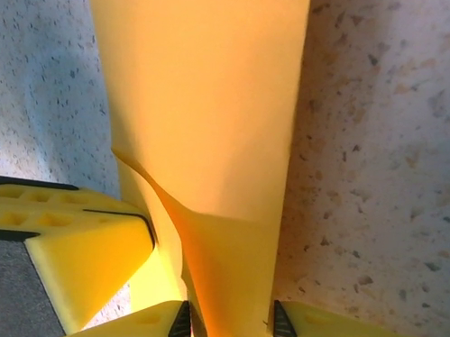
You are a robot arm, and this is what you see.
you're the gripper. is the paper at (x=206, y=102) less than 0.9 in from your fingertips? no
